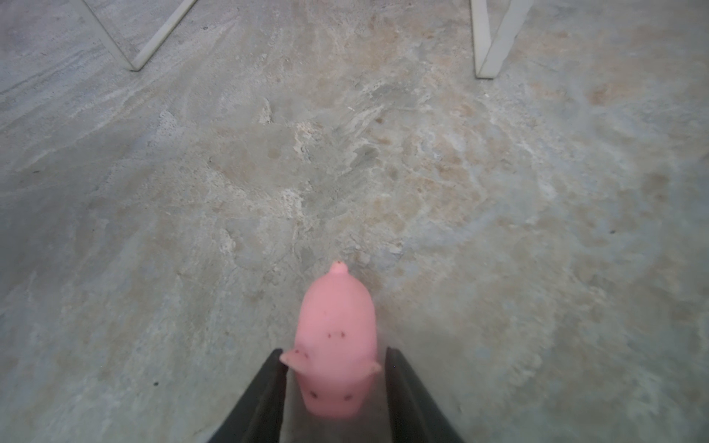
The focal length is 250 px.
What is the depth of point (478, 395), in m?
0.095
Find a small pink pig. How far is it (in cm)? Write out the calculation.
Pixel: (331, 357)
Endpoints: (297, 325), (376, 357)
Size in pixels = √((376 - 297)² + (357 - 325)²) = 85 px
Real size ≈ 3.0 cm
Distance = focal length · real size / size in pixels = 250 · 3.0 / 85 = 8.8 cm
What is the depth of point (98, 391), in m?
0.109
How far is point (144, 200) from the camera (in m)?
0.153
